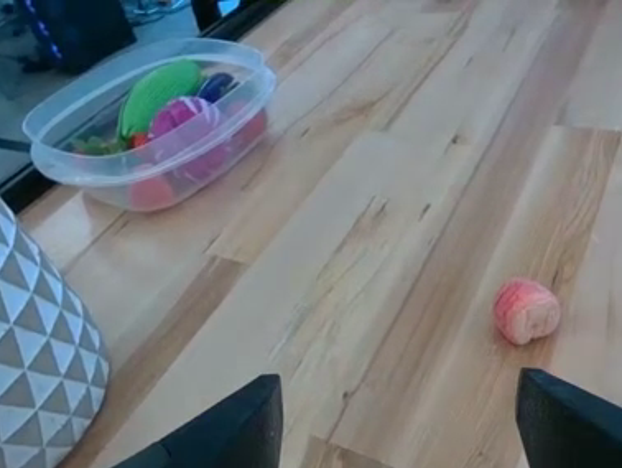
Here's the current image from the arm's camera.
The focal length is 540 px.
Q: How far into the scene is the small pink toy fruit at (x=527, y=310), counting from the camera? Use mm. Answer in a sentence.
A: From the viewpoint of this photo, the small pink toy fruit at (x=527, y=310) is 230 mm away.
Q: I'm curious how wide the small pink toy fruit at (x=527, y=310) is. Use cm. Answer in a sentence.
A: To grasp the small pink toy fruit at (x=527, y=310), the gripper must open about 2.9 cm.
